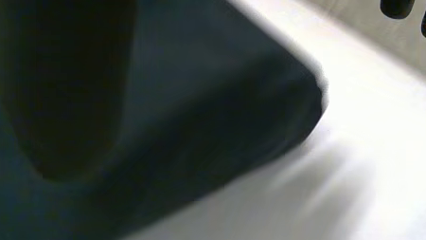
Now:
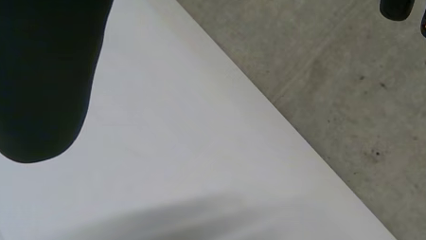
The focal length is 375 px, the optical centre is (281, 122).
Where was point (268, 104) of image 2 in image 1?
[323, 18]
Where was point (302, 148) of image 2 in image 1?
[375, 58]
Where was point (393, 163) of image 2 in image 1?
out of view
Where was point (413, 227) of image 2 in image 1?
out of view
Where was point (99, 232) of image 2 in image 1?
out of view
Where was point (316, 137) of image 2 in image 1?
[387, 40]
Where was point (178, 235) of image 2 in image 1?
[278, 230]
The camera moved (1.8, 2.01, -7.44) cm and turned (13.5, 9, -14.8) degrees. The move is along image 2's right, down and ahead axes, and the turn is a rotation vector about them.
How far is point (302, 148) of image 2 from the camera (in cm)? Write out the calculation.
In image 1: (375, 58)
Lens distortion: small
With the camera's turn undone = (375, 58) rotated by (-13.5, -9, 14.8) degrees = (316, 165)
Shift in y = 165 - 148 = 17 px
Pixels from centre = 165 - 122 = 43 px
Depth = (focal length * move down - pixels from centre * move ahead) / shift = (375 * 2.01 - 43 * (-7.44)) / 17 = (753.75 - (-319.92)) / 17 = 1073.67 / 17 = 63.2 cm
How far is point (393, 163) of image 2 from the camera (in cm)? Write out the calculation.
In image 1: out of view, so can't triangulate
Depth by eye: about 62.9 cm
